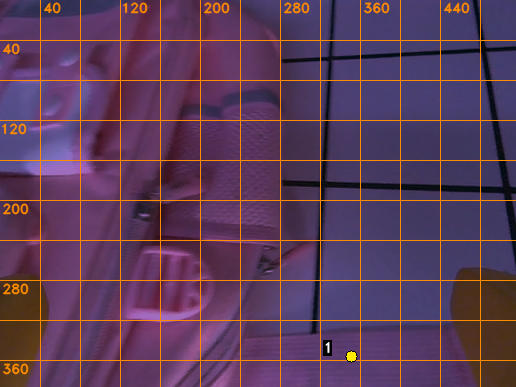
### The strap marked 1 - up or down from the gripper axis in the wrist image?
Down.

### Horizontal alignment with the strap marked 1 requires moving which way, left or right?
Right.

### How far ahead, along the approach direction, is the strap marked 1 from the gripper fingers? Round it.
7 centimeters.

